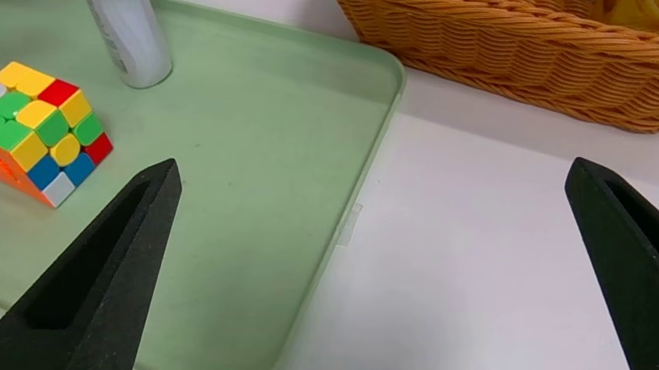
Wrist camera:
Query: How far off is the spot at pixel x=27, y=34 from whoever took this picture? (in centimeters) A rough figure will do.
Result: 43
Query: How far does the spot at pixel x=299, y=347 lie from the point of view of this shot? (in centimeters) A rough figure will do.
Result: 26
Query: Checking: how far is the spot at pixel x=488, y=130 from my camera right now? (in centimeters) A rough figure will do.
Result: 36
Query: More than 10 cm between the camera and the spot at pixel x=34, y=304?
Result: Nope
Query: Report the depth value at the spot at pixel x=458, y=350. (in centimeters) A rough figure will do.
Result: 26
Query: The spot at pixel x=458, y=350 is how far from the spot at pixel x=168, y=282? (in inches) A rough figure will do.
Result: 6
